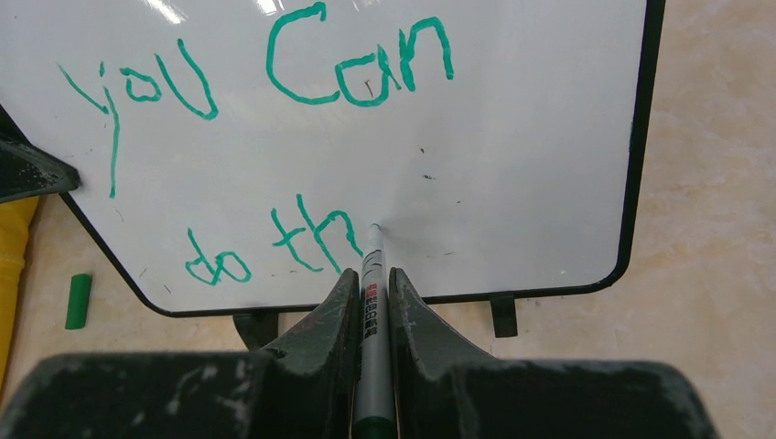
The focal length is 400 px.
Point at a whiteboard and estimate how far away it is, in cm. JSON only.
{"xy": [265, 123], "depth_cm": 18.0}
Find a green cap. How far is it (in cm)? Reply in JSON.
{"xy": [81, 279], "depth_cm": 31.5}
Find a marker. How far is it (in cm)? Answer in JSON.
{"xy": [375, 407], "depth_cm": 7.6}
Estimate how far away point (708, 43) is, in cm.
28.2
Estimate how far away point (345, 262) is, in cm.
22.4
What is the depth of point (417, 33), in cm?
15.1
